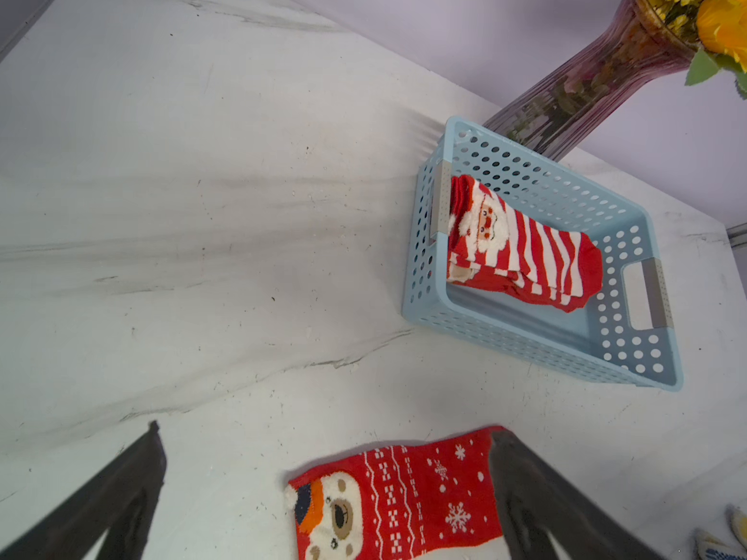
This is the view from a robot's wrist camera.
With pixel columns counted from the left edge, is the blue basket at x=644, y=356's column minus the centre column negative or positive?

Positive.

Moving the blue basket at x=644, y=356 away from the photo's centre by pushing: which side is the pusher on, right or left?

Left.

